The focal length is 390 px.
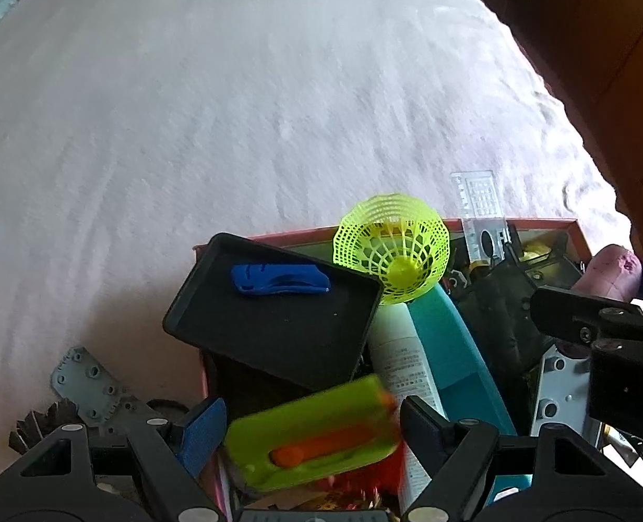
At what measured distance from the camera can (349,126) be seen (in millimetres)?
406

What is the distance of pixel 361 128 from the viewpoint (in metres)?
0.408

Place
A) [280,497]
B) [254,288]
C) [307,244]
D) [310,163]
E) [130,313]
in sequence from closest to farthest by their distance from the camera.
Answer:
[280,497] → [254,288] → [307,244] → [130,313] → [310,163]

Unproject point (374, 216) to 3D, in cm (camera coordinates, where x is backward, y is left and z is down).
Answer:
(-21.2, -2.9, -2.5)

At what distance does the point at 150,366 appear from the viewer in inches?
10.64

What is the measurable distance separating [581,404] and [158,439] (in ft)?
0.622

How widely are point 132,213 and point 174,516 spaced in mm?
332

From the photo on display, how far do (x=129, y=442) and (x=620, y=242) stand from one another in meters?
0.502

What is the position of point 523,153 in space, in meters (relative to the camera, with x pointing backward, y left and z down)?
(-0.415, -0.242, -0.137)

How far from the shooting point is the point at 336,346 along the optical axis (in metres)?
0.174

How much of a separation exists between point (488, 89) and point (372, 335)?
1.451 ft

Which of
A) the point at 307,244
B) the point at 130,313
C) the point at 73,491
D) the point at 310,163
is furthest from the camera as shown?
the point at 310,163

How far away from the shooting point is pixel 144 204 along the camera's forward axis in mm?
341

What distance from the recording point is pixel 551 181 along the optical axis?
1.309 ft

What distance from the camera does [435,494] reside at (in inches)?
2.48

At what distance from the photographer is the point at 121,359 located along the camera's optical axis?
27.0 centimetres

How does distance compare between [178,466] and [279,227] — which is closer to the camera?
[178,466]

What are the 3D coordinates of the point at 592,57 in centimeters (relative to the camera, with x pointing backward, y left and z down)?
(-105.0, -100.4, -80.6)

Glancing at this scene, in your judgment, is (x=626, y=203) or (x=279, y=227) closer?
(x=279, y=227)

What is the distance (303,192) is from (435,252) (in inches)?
7.32

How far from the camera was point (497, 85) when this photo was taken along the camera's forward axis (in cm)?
48.4

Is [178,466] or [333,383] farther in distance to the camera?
[333,383]

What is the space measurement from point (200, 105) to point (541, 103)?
1.545 ft
